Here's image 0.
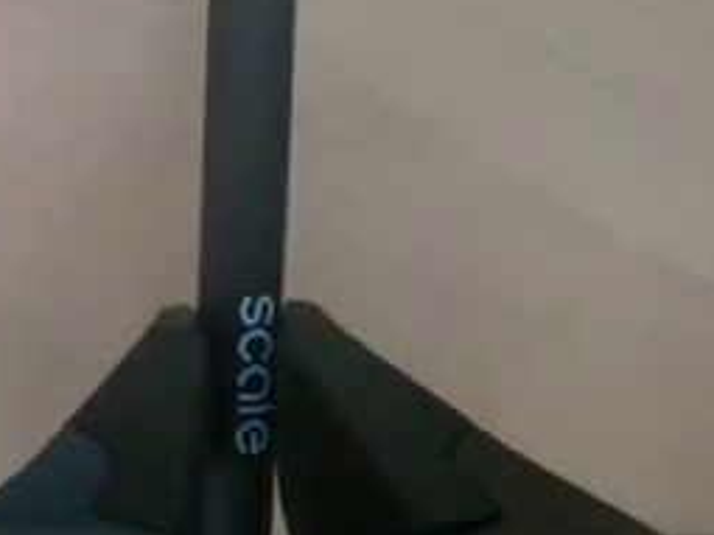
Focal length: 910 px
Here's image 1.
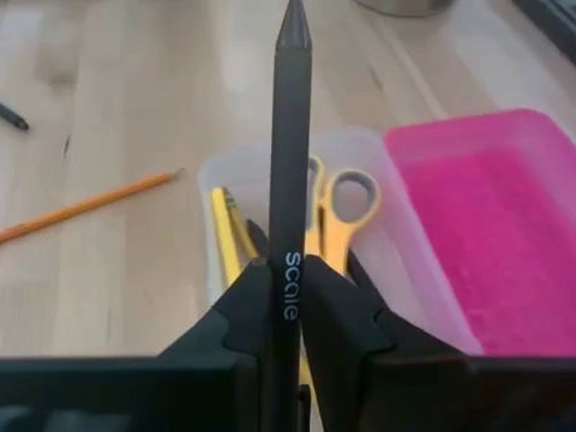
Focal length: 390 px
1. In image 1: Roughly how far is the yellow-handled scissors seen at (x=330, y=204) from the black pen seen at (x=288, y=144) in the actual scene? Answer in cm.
17.1
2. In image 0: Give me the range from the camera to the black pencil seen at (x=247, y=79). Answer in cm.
10.2
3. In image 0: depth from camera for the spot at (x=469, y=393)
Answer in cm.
14.4
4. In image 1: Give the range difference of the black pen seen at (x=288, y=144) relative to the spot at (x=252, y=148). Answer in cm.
-18.1
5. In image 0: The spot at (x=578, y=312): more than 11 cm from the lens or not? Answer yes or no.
Yes
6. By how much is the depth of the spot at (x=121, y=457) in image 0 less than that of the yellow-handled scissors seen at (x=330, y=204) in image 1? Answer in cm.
20.2
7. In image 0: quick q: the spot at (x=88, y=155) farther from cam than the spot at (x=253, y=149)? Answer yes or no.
Yes
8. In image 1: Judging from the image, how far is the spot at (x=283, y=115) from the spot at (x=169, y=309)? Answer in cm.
18.9
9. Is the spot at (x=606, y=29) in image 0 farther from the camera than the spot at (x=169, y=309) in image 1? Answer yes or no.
No
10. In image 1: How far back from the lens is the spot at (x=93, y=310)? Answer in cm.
24.7
